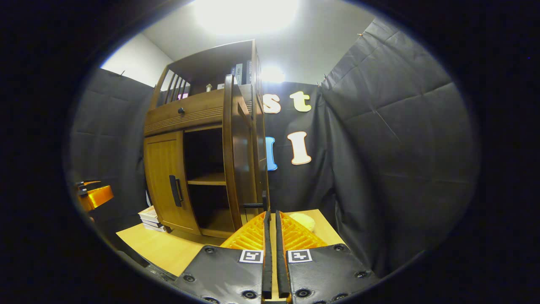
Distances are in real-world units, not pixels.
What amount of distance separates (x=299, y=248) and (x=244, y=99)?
0.457m

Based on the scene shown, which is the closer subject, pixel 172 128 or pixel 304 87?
pixel 172 128

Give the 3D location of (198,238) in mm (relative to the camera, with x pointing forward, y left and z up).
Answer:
(503, 379, -493)

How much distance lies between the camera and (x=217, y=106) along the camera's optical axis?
41.7 centimetres

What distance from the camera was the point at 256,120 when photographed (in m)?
0.442

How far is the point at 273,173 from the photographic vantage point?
3.892 ft

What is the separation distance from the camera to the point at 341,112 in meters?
0.890

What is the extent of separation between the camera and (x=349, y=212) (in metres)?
0.791

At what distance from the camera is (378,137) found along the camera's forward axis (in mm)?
550

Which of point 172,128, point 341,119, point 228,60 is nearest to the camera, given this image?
point 172,128

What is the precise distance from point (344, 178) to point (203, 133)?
37.56 inches

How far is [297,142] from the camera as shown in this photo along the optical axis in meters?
1.198

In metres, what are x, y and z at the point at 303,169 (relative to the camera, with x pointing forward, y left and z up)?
(1.183, -0.296, -0.149)

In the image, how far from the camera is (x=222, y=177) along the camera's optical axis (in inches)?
19.94

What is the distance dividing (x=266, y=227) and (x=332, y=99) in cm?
123.9

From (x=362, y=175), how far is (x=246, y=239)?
2.952ft

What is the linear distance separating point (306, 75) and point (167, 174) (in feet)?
6.001

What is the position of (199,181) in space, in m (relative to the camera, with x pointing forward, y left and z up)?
(0.430, 0.254, -0.106)

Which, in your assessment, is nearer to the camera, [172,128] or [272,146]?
[172,128]

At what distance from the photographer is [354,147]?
811mm

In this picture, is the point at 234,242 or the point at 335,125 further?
the point at 335,125

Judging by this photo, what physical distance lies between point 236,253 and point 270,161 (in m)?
1.081

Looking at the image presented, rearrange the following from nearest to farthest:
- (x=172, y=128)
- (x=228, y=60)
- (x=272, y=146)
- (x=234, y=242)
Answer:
(x=234, y=242) < (x=172, y=128) < (x=228, y=60) < (x=272, y=146)
